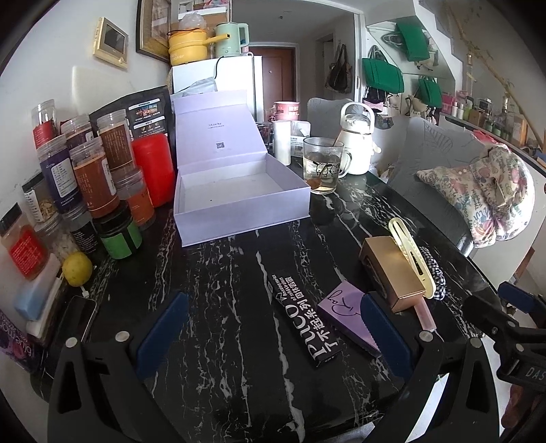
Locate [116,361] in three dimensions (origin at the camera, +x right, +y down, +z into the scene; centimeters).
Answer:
(-5.2, 4.4, 4.5)

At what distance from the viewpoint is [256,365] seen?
0.170m

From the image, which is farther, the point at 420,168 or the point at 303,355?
the point at 420,168

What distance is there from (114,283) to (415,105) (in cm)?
284.3

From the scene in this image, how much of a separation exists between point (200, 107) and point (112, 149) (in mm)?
349

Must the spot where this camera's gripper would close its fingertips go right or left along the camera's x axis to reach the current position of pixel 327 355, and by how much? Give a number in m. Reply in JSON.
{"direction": "right", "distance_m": 0.050}

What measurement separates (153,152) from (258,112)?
91.9cm

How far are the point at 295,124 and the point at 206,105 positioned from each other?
0.284 meters

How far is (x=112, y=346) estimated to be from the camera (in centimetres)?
5.2

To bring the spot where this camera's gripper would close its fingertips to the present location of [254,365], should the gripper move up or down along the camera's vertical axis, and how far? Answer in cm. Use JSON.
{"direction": "down", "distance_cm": 9.4}

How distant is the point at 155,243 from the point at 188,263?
3.52 inches

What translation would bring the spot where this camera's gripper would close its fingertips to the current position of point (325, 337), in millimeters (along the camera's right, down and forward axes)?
(50, 66, 42)

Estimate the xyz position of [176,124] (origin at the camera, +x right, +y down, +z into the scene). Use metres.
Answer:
(-0.268, -0.301, 0.494)

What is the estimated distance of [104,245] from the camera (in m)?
0.262

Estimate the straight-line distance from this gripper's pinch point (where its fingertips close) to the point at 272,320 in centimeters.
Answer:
10.2

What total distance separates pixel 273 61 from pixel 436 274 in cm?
424.1

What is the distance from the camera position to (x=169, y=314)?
0.084 meters

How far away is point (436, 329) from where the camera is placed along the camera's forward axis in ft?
0.566

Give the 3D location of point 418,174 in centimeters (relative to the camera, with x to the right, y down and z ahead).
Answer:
(40.9, -15.6, 46.4)

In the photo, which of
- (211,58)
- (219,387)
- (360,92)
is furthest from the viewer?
(360,92)

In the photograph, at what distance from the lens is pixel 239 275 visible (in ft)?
0.868

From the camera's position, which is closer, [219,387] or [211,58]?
[219,387]

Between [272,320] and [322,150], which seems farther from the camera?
[322,150]

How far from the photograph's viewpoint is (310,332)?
0.180m

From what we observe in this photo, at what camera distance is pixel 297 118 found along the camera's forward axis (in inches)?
25.63

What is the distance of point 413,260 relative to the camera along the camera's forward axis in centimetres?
21.7

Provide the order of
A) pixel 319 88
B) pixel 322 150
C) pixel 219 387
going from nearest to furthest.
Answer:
1. pixel 219 387
2. pixel 322 150
3. pixel 319 88
